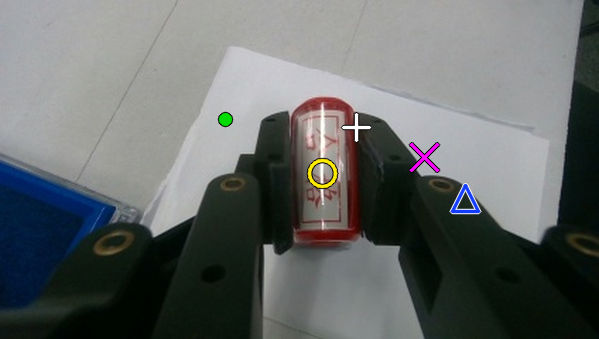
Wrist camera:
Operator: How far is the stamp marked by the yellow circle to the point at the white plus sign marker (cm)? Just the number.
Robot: 2.1
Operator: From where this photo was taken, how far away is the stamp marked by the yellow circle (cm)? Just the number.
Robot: 9.9
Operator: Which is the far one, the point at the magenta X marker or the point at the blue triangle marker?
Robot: point at the magenta X marker
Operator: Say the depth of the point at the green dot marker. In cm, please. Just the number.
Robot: 13.8
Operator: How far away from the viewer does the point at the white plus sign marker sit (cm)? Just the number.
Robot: 10.7
